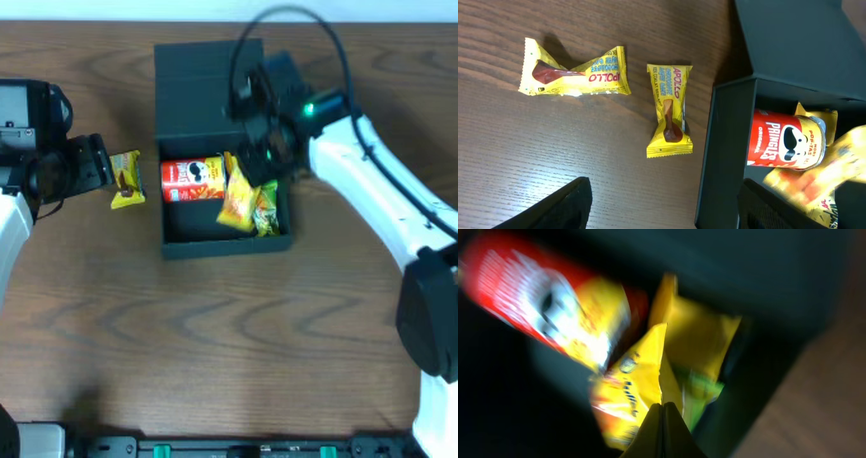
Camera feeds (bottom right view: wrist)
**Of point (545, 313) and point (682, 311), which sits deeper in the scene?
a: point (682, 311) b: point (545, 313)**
a

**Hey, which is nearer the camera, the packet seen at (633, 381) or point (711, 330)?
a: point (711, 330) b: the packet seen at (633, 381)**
b

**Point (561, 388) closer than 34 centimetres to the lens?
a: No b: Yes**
b

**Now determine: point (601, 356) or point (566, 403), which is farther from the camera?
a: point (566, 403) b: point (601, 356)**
a

